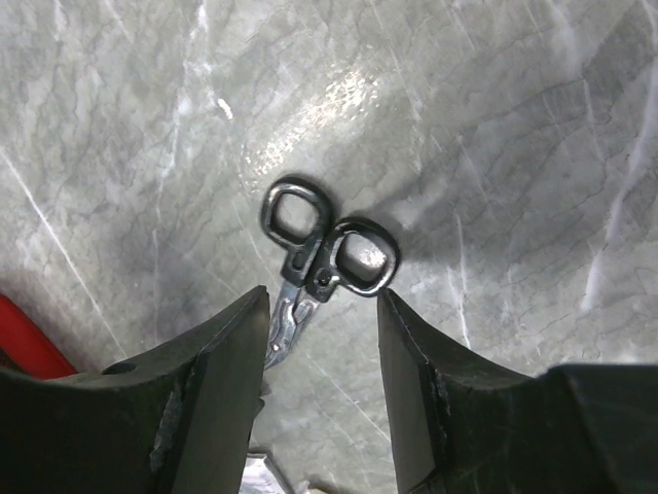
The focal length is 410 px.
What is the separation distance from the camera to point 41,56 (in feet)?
0.599

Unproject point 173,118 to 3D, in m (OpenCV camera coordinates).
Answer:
(-0.070, -0.054, 0.172)

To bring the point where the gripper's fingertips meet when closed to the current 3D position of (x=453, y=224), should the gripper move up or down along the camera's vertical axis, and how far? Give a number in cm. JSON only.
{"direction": "up", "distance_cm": 2.6}

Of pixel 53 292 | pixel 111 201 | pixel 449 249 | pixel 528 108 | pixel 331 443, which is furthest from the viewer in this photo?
pixel 53 292

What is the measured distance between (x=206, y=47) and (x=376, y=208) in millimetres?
89

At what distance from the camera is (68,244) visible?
241mm

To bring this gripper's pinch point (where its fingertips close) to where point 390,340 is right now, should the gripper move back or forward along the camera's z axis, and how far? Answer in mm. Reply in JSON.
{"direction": "back", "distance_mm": 36}

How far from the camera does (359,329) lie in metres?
0.189

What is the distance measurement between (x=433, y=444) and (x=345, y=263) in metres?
0.113

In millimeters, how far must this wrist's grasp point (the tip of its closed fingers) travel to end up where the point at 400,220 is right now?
41

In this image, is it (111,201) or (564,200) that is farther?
(111,201)

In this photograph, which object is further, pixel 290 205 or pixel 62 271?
pixel 62 271

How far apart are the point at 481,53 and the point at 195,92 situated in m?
0.109

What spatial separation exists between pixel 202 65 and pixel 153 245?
0.101m

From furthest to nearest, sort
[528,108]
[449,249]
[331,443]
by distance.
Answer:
[331,443]
[449,249]
[528,108]

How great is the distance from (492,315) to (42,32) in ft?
0.746

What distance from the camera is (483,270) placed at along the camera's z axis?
15.3cm

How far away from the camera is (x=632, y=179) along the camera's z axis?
0.122 metres

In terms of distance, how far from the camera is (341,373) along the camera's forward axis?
20.7 cm

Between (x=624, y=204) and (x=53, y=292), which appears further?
(x=53, y=292)

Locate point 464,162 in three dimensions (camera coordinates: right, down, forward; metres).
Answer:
(0.043, -0.028, 0.137)

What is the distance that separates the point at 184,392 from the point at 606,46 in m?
0.135

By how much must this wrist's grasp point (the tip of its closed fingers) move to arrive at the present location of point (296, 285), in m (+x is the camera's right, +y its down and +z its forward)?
(-0.013, 0.000, 0.034)

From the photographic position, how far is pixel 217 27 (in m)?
0.147

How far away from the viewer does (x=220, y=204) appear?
18.4 centimetres

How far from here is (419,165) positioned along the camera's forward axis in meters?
0.143

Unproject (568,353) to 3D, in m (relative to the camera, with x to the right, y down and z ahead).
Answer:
(0.090, 0.042, 0.156)
